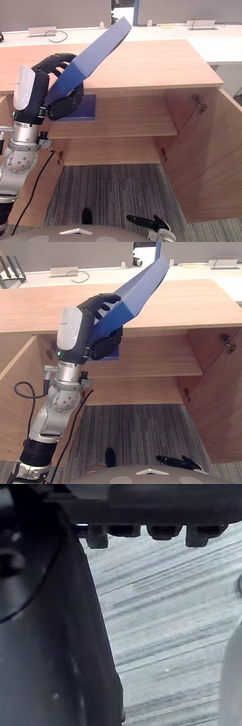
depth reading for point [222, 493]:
0.054 meters
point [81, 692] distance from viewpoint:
0.070 meters
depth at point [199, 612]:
0.594 meters
